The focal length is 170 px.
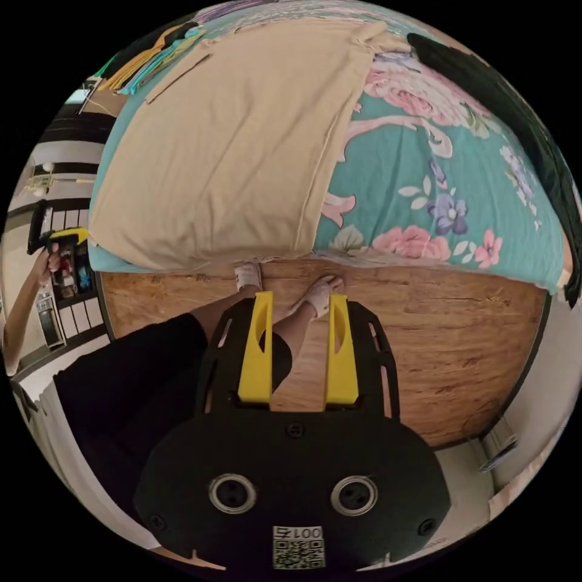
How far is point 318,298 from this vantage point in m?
0.729

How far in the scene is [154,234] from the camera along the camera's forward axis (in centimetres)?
21.0

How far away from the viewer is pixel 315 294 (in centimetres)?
73.5
